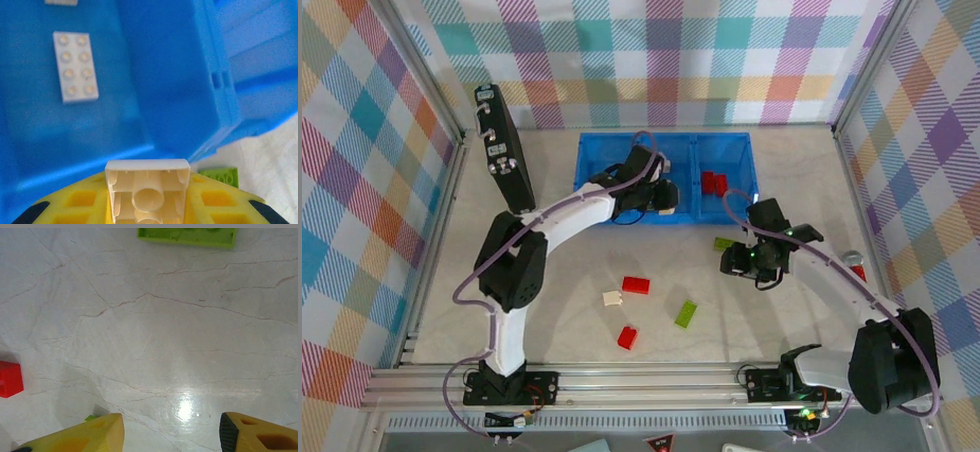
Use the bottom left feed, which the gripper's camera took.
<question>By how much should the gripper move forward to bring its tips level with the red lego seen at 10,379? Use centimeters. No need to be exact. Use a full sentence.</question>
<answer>In the gripper's forward direction, the gap from the tips to the red lego seen at 10,379 measures 11 centimeters.</answer>
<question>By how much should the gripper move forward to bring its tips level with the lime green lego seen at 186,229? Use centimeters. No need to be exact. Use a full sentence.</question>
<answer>In the gripper's forward direction, the gap from the tips to the lime green lego seen at 186,229 measures 9 centimeters.</answer>
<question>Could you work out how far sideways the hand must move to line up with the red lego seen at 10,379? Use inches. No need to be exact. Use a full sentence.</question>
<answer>The left-right offset of the red lego seen at 10,379 with respect to the end effector is 7 inches to the left.</answer>
